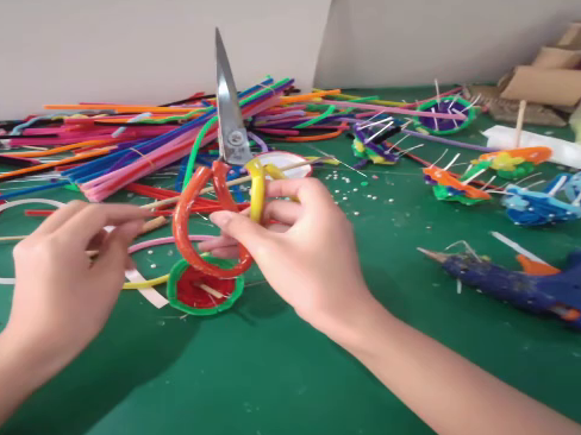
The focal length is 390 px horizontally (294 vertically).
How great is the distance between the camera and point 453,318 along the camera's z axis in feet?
1.023

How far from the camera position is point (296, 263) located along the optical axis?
21.1cm

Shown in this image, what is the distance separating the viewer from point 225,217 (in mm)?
244

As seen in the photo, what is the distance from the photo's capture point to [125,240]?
0.762 ft

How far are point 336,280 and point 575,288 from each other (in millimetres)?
220

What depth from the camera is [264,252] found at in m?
0.218

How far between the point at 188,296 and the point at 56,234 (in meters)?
0.118

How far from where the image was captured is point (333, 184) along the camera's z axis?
44.2cm

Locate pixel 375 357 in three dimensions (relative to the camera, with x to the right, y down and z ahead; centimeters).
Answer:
(4.2, 9.5, 20.5)

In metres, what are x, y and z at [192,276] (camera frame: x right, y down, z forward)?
(-0.077, 0.062, 0.291)

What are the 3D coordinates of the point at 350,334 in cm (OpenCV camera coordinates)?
(2.9, 8.0, 20.4)

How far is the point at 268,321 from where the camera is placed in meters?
0.283

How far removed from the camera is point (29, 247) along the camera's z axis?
0.188 meters

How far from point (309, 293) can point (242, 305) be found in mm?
103

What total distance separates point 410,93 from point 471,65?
126 mm

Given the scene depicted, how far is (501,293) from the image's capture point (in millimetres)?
325
